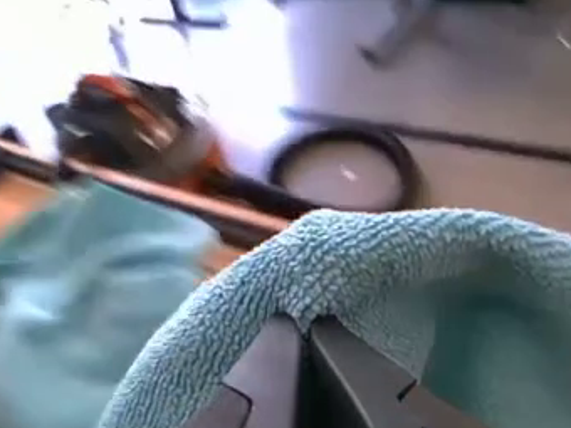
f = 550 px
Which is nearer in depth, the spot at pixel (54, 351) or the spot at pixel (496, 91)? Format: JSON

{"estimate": "spot at pixel (54, 351)"}

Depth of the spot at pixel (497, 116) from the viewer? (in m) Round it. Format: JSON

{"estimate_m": 2.1}

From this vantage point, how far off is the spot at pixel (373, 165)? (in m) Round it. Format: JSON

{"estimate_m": 2.0}

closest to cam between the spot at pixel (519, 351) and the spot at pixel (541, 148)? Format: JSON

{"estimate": "spot at pixel (519, 351)"}

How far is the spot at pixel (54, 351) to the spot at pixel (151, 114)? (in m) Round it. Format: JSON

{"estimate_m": 1.4}

